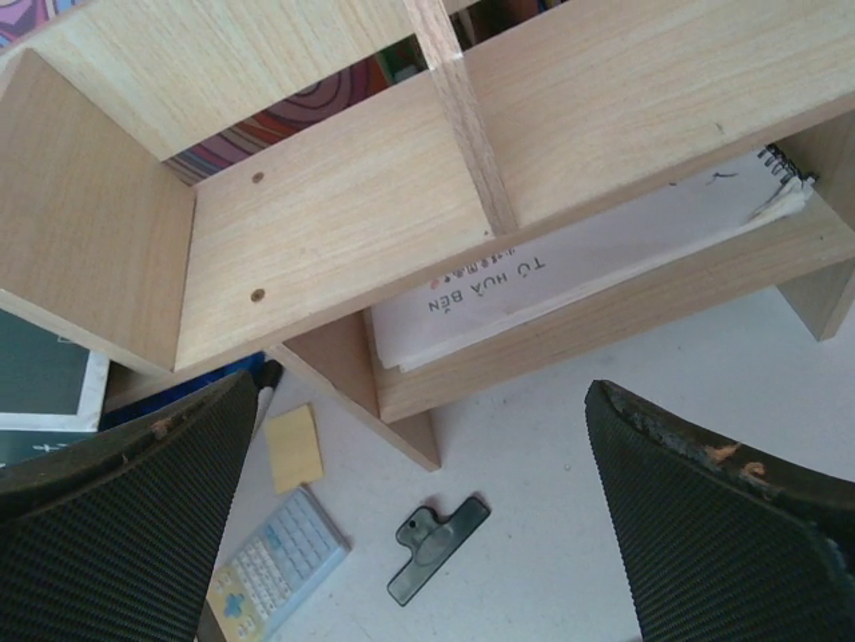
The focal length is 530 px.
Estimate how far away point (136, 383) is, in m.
0.272
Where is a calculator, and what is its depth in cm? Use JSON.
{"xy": [274, 562], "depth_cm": 45.4}
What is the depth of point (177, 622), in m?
0.105
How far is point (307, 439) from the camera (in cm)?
51.7
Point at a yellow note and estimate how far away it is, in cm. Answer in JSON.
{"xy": [294, 448], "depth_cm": 51.6}
